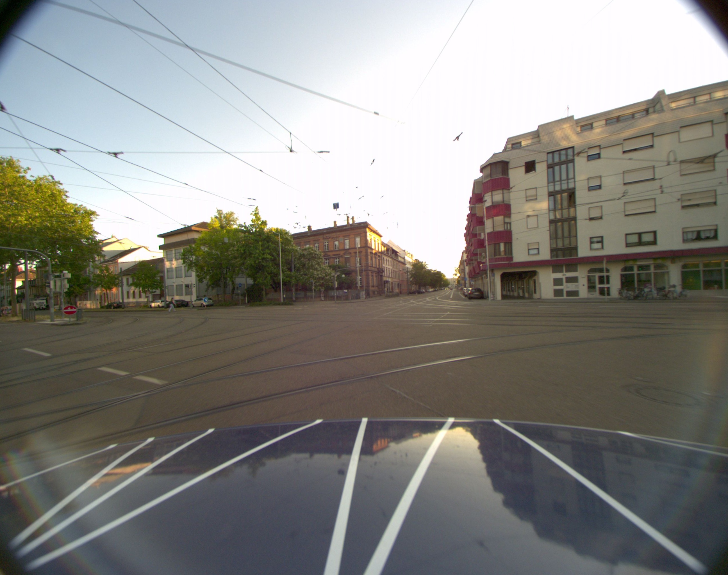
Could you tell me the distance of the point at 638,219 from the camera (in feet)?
73.0

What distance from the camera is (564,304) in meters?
18.5

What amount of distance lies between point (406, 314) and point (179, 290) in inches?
2156

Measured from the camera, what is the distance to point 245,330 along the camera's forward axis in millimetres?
11954

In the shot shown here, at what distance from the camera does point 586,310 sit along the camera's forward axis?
539 inches

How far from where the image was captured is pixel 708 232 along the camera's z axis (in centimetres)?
2057

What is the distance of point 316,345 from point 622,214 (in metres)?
29.7

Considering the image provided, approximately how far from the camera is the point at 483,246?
3093 centimetres

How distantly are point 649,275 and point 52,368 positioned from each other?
39.2 meters

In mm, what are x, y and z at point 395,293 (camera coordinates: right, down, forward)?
(7485, 847, 64502)

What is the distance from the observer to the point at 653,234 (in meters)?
22.0

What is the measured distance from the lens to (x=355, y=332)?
10163 mm

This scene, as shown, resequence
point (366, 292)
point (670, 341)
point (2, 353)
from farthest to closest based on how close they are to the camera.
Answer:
point (366, 292) > point (2, 353) > point (670, 341)

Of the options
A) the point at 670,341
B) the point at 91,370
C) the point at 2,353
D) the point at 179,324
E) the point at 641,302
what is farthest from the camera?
the point at 641,302

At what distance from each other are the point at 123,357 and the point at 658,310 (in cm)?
2211

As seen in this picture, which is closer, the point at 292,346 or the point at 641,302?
the point at 292,346

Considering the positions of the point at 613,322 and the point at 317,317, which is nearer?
the point at 613,322

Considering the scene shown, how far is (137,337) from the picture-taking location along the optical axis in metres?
11.2

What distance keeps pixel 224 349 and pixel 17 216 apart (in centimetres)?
3050

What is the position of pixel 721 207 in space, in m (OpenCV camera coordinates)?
(28.03, -6.49, 20.12)

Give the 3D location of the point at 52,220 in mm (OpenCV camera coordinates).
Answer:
(-32453, -7239, 26510)

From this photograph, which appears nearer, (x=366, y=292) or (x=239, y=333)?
(x=239, y=333)

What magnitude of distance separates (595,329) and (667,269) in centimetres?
2214
